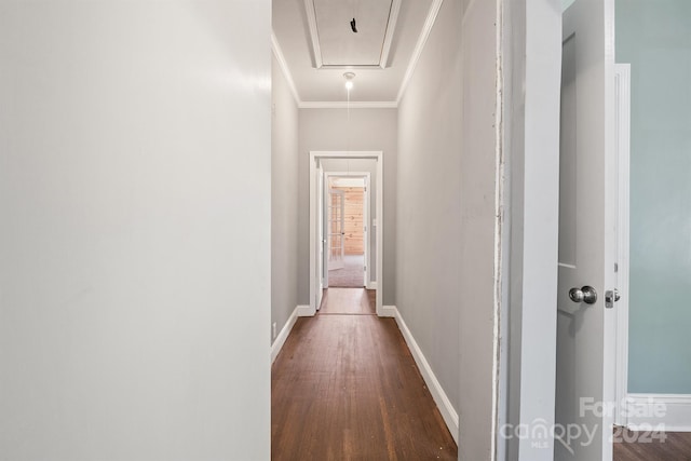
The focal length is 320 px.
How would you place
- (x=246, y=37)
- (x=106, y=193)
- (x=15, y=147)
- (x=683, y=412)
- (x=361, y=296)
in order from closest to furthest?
(x=15, y=147) < (x=106, y=193) < (x=246, y=37) < (x=683, y=412) < (x=361, y=296)

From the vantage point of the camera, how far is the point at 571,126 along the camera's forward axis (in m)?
1.16

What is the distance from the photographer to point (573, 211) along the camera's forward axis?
3.76 ft

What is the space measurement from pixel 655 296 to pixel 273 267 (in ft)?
8.75

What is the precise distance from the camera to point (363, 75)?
3.37m

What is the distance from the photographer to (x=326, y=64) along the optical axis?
3154mm

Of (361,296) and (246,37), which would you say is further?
(361,296)

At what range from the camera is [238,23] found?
922 millimetres

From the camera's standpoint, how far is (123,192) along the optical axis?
0.50 metres

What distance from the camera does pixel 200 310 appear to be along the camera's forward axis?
73 cm

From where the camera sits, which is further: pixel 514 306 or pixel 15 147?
pixel 514 306

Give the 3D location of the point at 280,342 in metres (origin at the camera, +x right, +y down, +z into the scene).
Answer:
(-0.62, 1.07, 3.04)

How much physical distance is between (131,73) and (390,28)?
2520 mm

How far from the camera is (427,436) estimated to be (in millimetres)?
1798

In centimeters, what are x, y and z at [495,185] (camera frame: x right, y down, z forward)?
(55, -17, 118)

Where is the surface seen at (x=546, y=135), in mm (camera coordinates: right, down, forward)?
(681, -321, 1078)

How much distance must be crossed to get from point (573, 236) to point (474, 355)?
605mm

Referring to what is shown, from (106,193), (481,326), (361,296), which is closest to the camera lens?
(106,193)

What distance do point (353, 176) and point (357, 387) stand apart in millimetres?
3787

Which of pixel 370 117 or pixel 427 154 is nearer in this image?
pixel 427 154

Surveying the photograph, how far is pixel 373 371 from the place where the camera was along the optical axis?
2.56m

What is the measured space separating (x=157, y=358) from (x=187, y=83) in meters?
0.55

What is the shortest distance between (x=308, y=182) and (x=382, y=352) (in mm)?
2240
